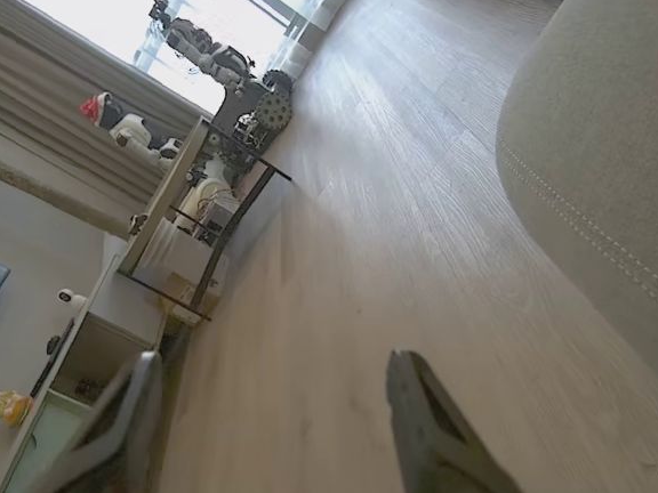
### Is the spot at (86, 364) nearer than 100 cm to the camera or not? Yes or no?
No

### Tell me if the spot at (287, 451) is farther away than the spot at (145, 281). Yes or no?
No

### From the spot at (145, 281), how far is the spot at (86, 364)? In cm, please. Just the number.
43

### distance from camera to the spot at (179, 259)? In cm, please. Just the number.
242

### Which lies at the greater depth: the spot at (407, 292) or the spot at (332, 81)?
spot at (332, 81)

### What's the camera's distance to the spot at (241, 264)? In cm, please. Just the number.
244

